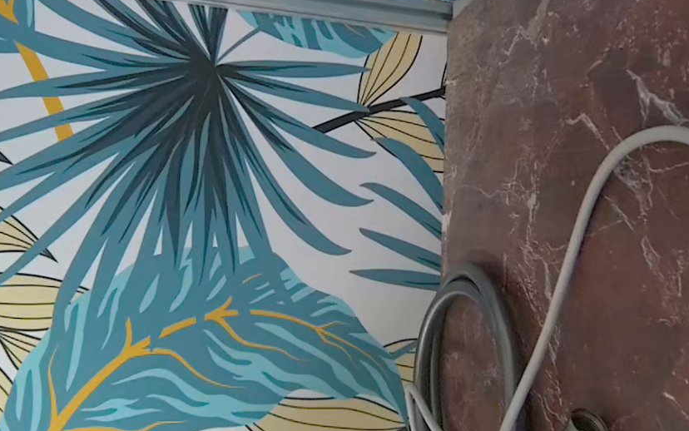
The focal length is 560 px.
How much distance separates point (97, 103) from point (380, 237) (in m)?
0.342

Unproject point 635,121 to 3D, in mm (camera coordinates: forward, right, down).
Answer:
(313, 170, -51)

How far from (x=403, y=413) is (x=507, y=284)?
0.283 m

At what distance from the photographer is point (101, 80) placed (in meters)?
0.617

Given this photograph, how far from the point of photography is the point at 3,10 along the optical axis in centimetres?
59.8

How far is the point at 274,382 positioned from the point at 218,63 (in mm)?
342

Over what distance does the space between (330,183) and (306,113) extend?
0.082 meters

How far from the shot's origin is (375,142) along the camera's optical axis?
67.7 centimetres

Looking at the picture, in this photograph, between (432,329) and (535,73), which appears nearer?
(535,73)

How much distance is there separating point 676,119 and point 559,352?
0.170 m

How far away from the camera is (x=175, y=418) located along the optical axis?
627 mm

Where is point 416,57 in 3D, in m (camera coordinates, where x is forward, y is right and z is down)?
(0.687, 0.092, -0.185)

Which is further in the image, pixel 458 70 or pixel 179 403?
pixel 179 403

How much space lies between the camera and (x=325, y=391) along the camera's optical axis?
0.661 meters

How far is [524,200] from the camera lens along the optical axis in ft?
1.431

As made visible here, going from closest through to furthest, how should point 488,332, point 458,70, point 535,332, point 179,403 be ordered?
point 535,332, point 488,332, point 458,70, point 179,403

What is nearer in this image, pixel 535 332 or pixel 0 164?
pixel 535 332

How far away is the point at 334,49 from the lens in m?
0.668

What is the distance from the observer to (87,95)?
0.614 meters

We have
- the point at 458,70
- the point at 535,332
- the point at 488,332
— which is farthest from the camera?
the point at 458,70

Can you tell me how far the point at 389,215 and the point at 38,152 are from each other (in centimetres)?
38.3

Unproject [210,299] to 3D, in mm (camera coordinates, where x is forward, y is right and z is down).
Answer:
(637, -144, 84)

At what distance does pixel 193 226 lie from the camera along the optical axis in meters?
0.634
